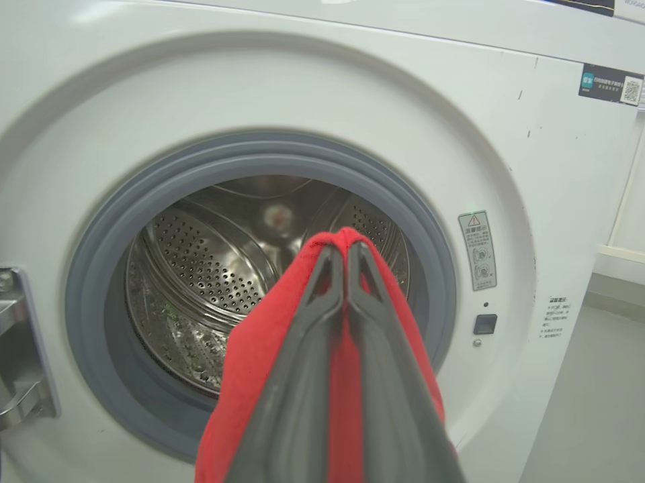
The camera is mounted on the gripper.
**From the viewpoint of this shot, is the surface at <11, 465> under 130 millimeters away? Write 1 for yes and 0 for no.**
0

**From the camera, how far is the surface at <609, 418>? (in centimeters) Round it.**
Approx. 78 centimeters

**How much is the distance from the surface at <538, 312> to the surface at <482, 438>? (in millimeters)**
Approx. 166 millimeters

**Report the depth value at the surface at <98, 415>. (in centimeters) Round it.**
Approx. 32 centimeters

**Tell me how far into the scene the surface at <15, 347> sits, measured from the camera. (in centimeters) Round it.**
Approx. 28 centimeters

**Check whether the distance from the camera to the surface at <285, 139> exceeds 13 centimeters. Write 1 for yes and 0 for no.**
1

